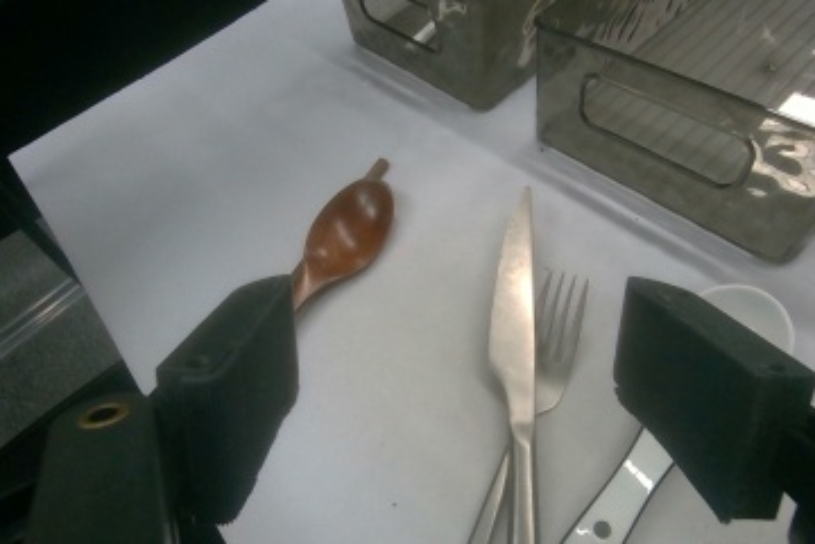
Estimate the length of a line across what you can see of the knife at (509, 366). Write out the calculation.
True size: about 1.8 cm
Edge pixels: (492, 366), (533, 366)
Size in the image = 533 - 492 = 41 px
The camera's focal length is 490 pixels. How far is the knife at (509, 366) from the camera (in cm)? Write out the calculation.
Depth = focal length * true size / size in the image = 490 * 1.8 / 41 = 21.5 cm
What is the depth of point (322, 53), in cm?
40.1
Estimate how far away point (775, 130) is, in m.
0.185
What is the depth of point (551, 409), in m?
0.214
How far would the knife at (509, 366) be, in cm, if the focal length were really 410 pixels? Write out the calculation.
Depth = focal length * true size / size in the image = 410 * 1.8 / 41 = 18.0 cm
